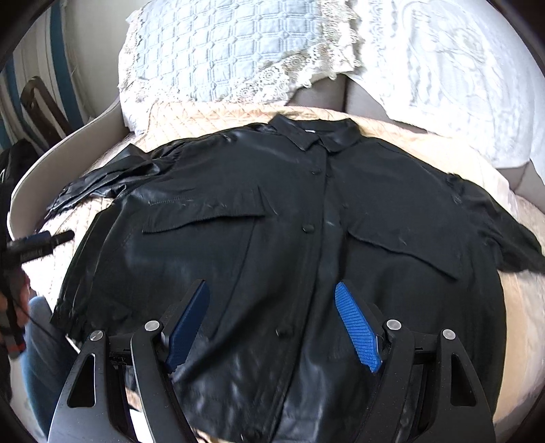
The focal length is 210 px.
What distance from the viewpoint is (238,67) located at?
37.3 centimetres

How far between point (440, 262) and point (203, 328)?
25.9 centimetres

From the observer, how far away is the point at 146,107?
46.1 cm

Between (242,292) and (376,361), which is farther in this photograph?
(242,292)

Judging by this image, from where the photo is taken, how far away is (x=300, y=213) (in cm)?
24.9

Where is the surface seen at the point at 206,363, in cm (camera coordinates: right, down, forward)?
(-5.2, 10.6, 13.6)

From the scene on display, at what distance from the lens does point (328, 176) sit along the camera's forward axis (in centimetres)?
30.4

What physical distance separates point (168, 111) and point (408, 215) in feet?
1.85

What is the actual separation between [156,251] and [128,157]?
0.910 feet

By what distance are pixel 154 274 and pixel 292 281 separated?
13.9cm

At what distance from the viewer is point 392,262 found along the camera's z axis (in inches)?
7.51

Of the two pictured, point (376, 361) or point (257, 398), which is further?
point (257, 398)

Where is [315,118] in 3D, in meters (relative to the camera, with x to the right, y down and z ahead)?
(0.098, -0.250, 0.414)

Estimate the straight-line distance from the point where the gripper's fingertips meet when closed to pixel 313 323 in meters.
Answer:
0.07

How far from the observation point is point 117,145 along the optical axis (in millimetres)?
508

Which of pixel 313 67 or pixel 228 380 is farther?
pixel 313 67

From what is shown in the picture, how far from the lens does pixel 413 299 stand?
0.534ft

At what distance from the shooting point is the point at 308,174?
305mm

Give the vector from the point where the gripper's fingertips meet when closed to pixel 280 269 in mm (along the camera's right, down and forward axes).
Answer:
(8, 2, 69)

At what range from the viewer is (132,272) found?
184mm

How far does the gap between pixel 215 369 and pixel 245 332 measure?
0.04 m

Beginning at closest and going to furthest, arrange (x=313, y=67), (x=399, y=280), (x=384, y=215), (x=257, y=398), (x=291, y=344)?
(x=257, y=398), (x=291, y=344), (x=399, y=280), (x=384, y=215), (x=313, y=67)

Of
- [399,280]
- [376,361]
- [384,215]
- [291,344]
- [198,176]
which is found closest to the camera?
[376,361]

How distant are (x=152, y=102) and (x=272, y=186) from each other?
1.623ft

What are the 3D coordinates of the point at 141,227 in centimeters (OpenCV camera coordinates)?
(-16.6, -0.3, 22.9)

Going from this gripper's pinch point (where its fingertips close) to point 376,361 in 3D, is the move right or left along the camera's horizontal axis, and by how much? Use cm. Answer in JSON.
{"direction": "right", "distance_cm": 3.7}

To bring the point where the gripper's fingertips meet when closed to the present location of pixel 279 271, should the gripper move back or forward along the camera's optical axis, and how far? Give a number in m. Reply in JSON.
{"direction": "forward", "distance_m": 0.068}
